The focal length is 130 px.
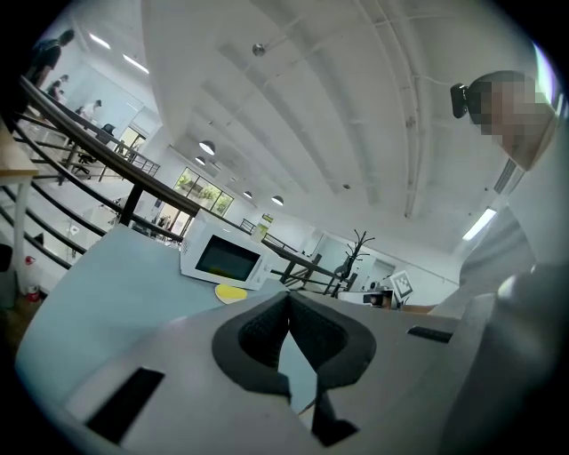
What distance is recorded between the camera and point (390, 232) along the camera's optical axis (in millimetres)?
3416

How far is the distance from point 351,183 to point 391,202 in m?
1.372

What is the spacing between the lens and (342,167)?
3537 millimetres

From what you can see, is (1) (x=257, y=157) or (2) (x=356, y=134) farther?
(1) (x=257, y=157)

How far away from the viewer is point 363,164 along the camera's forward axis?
9.430 feet

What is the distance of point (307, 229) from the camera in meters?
5.382

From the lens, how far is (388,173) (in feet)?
8.643

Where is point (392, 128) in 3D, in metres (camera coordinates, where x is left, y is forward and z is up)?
(-1.883, 1.660, 1.730)

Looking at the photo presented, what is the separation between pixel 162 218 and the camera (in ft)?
18.412

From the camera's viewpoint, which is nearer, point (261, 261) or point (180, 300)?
point (180, 300)

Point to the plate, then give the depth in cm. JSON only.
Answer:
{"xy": [232, 291], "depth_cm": 54.8}

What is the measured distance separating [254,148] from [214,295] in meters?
5.265

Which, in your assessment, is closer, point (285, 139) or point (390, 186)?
point (390, 186)

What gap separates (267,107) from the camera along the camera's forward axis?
8.953 feet

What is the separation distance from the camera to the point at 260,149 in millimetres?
4506

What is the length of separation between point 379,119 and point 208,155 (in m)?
6.663

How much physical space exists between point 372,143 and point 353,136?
0.423 meters

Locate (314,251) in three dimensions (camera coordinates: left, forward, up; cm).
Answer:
(-116.5, 526.7, -101.9)
